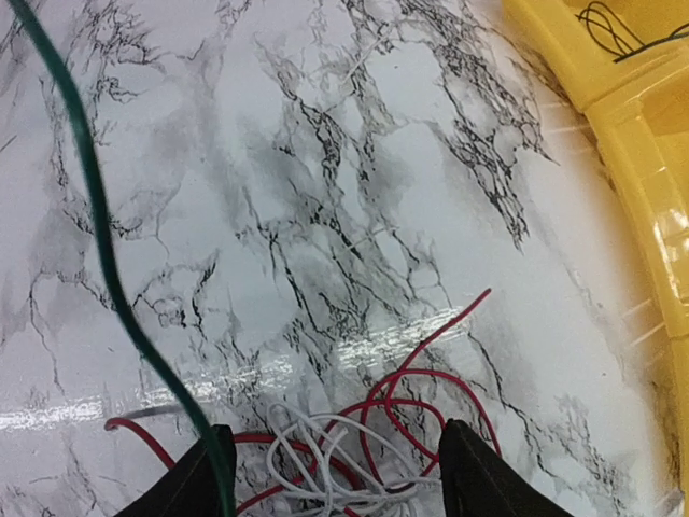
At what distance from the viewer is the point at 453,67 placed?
0.589 feet

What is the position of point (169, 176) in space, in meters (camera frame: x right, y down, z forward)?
(-0.075, -0.036, 0.155)

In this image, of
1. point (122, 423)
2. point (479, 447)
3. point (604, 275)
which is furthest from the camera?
point (604, 275)

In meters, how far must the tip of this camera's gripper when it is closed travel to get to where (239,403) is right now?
0.06

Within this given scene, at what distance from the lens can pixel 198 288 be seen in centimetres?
14.3

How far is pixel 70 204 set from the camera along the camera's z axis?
0.15 m

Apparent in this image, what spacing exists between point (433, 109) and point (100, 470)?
0.23 metres

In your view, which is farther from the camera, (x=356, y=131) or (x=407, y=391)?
(x=356, y=131)

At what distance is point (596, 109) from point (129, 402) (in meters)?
0.25

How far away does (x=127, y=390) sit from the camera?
0.429ft

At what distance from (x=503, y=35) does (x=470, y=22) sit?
0.02 metres

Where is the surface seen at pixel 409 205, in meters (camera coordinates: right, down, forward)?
(0.032, -0.022, 0.157)

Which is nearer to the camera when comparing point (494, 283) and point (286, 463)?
point (286, 463)

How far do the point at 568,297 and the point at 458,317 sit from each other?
60mm

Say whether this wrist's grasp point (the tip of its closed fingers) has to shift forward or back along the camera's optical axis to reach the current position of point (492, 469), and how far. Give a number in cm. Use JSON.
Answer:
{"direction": "back", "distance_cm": 2.8}

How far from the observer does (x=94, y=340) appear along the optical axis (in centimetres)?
13.5

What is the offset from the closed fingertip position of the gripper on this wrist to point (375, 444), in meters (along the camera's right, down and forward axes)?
(0.014, 0.022, 0.038)

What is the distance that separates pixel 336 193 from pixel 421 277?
0.164ft

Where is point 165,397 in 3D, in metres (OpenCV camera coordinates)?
(-0.069, 0.057, 0.131)

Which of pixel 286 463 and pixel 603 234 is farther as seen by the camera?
pixel 603 234

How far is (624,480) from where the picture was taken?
5.04 inches

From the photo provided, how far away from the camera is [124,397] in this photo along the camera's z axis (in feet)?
0.43

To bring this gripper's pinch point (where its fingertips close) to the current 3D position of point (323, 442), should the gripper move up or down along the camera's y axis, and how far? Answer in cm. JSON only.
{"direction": "down", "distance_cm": 2.0}

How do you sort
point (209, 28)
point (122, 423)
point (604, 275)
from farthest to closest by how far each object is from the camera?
point (209, 28) → point (604, 275) → point (122, 423)

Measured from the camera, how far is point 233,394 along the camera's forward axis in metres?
0.13

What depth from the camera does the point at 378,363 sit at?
0.14m

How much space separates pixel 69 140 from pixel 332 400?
185 mm
